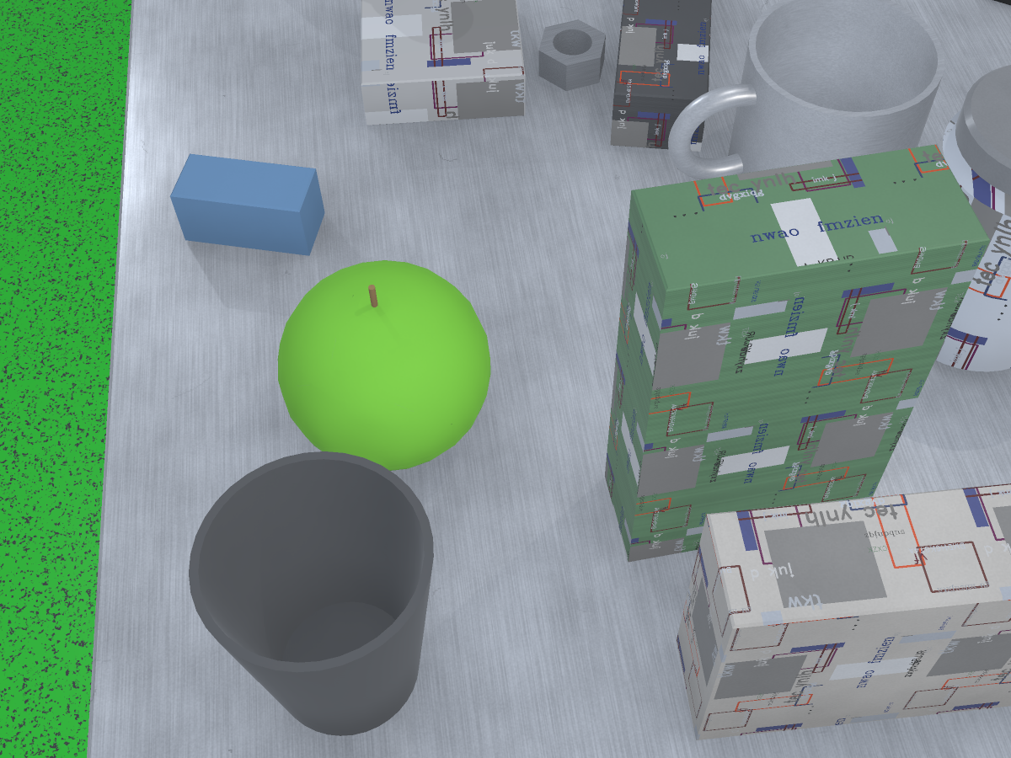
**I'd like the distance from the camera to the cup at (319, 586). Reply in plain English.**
In this image, the depth of the cup at (319, 586) is roughly 45.0 centimeters.

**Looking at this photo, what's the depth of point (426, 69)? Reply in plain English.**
The camera is separated from point (426, 69) by 60.0 centimeters.

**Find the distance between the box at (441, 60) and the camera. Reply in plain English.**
From the lens, the box at (441, 60) is about 60.4 centimeters away.

